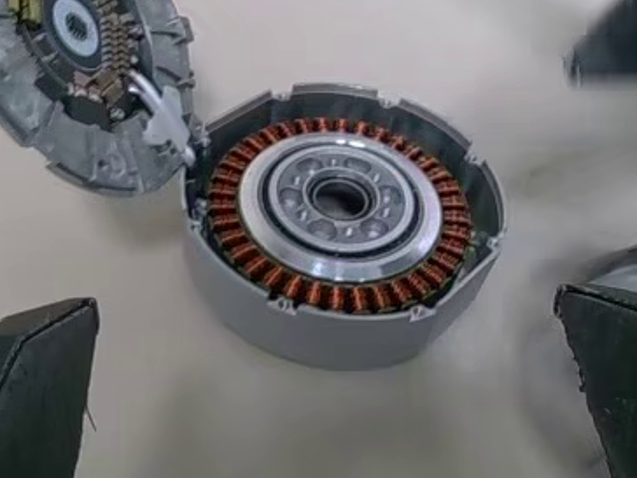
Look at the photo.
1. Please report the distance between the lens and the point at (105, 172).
158 mm.
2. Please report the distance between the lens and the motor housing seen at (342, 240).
187 mm.
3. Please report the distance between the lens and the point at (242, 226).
187 mm.
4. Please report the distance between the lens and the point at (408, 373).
189 mm.
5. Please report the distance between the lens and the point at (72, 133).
151 mm.
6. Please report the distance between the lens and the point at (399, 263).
185 mm.
